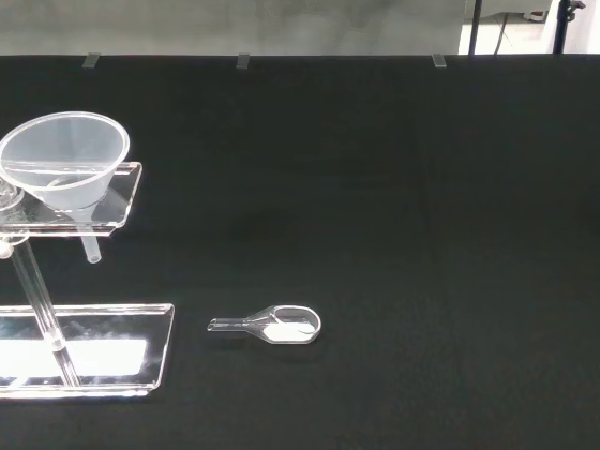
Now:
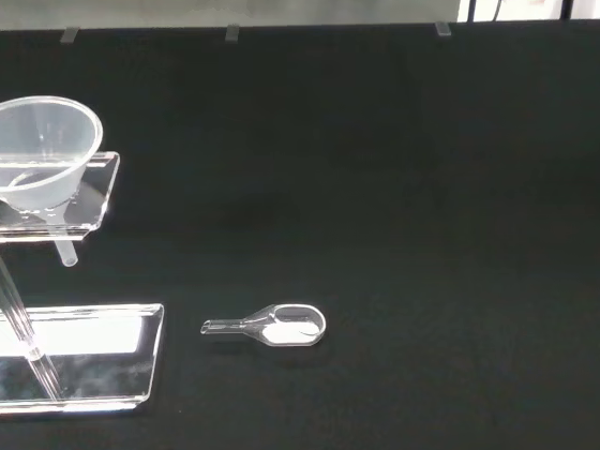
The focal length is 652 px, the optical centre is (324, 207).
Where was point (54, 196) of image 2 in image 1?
[84, 198]
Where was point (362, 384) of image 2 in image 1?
[353, 379]
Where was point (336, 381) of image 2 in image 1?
[329, 376]
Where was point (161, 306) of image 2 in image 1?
[171, 306]
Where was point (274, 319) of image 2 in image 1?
[275, 319]
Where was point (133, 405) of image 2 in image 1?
[144, 392]
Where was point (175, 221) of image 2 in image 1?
[186, 230]
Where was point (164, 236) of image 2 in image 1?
[176, 244]
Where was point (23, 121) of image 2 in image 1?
[60, 133]
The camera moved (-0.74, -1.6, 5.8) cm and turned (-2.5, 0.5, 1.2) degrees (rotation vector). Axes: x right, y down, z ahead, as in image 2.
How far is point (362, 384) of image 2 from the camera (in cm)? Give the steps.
Match in image 1: (353, 379)
Lens distortion: small
Without the rotation = (353, 379) rotated by (2.5, -0.5, -1.2) degrees = (350, 348)
Disparity in y = 348 - 384 = -36 px
Pixels from centre = 348 - 207 = 141 px
Depth = (focal length * move down - pixels from centre * move ahead) / disparity = (652 * (-1.6) - 141 * 5.8) / (-36) = (-1043.2 - 817.8) / (-36) = -1861 / (-36) = 51.7 cm
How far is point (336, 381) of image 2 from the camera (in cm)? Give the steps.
Match in image 1: (329, 376)
Lens distortion: small
Without the rotation = (329, 376) rotated by (2.5, -0.5, -1.2) degrees = (326, 346)
Disparity in y = 346 - 381 = -35 px
Pixels from centre = 346 - 207 = 139 px
Depth = (focal length * move down - pixels from centre * move ahead) / disparity = (652 * (-1.6) - 139 * 5.8) / (-35) = (-1043.2 - 806.2) / (-35) = -1849.4 / (-35) = 52.8 cm
